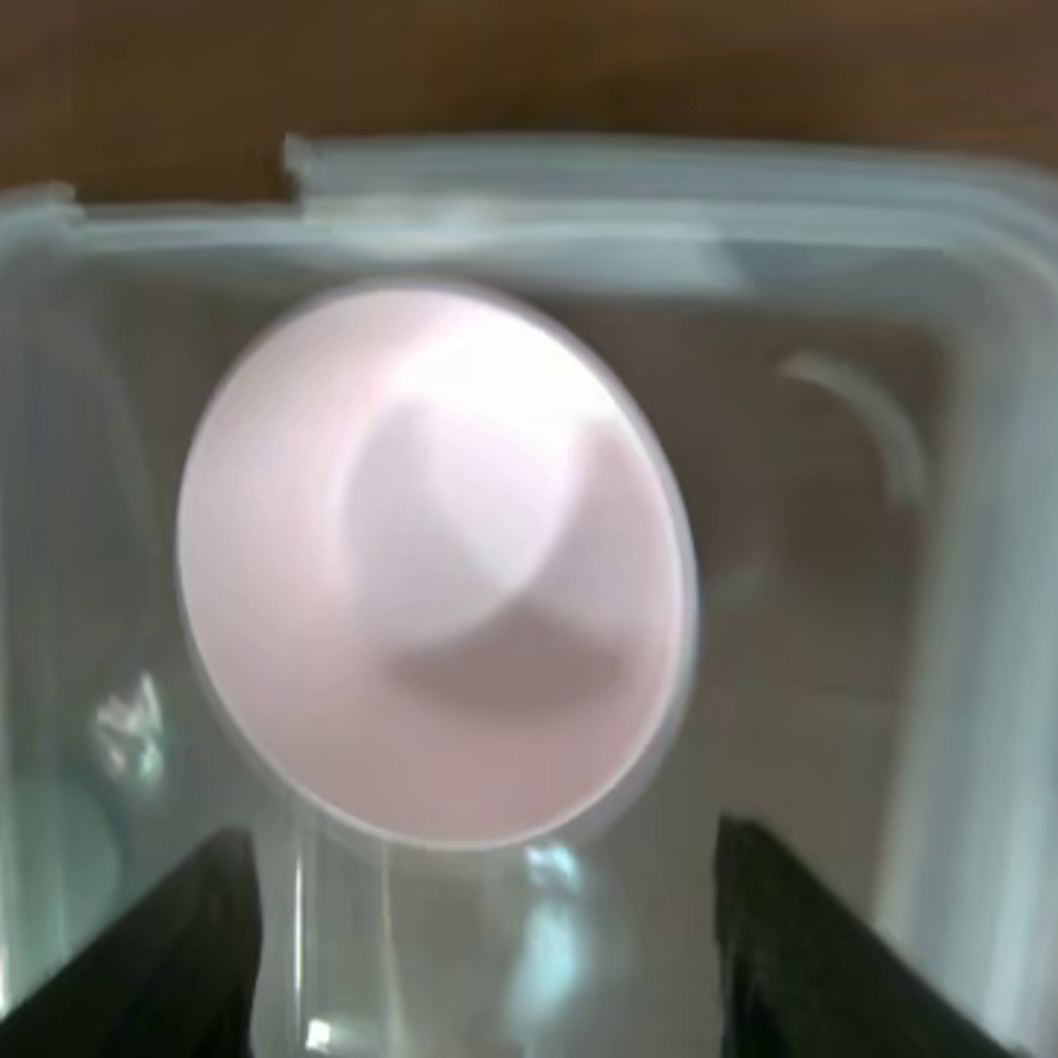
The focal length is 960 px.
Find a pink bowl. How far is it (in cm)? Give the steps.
Location: (436, 559)
Edges: (437, 289), (437, 847)
Apparent span = 847 − 289 = 558 px
Real span ≈ 13.2 cm
Distance = focal length × real span ÷ apparent span = 960 × 13.2 ÷ 558 = 22.7 cm
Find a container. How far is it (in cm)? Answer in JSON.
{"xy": [868, 321], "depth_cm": 20.0}
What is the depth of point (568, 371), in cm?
22.4
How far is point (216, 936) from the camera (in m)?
0.08
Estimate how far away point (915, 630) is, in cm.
20.5
